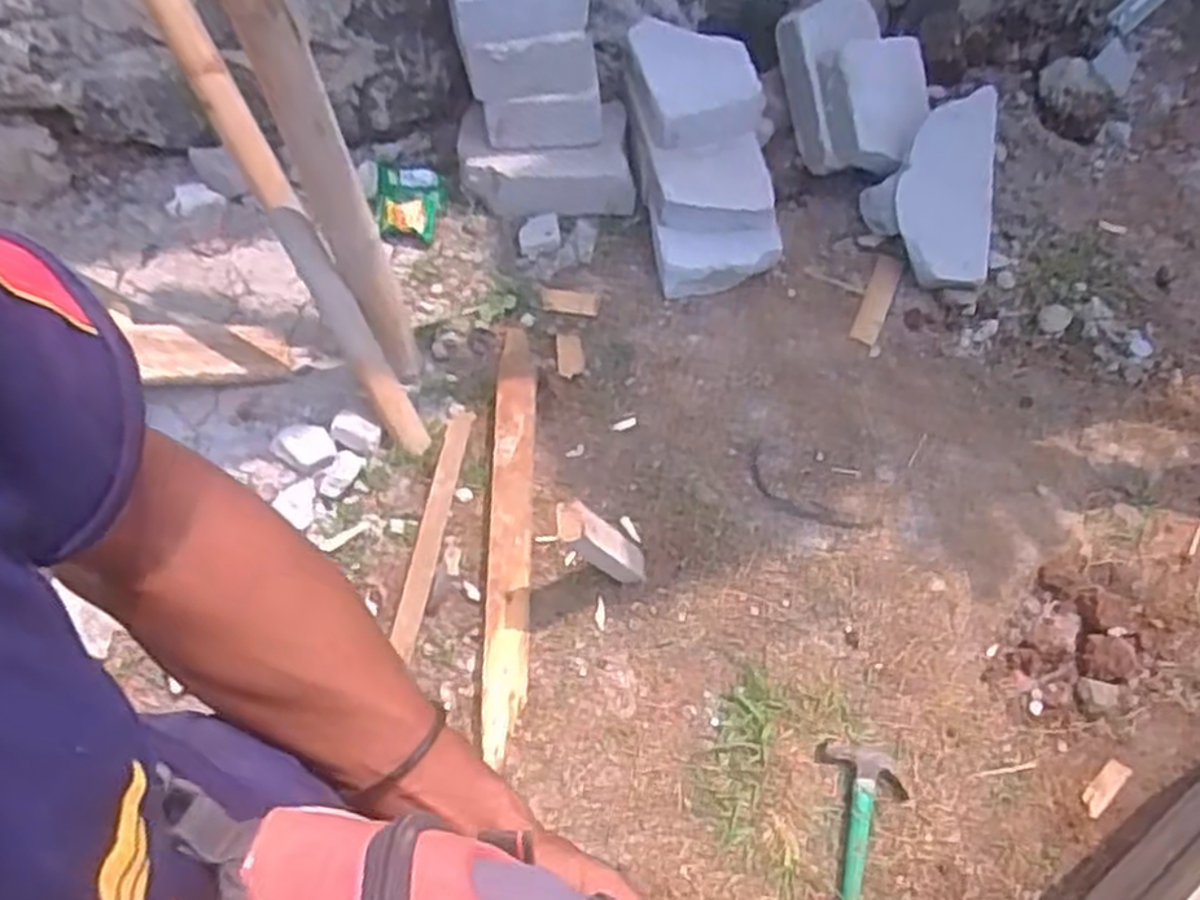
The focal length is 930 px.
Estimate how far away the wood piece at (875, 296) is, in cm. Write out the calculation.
Edge pixels: (893, 257), (859, 344)
True size ≈ 18.0 cm
Size in the image = √((893 − 859)² + (344 − 257)²) = 93 px
Distance = focal length × true size ÷ size in the image = 930 × 18.0 ÷ 93 = 180.0 cm
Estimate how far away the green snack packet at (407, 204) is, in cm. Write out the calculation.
Edge pixels: (419, 167), (419, 247)
True size ≈ 15.0 cm
Size in the image = 247 − 167 = 80 px
Distance = focal length × true size ÷ size in the image = 930 × 15.0 ÷ 80 = 174.4 cm
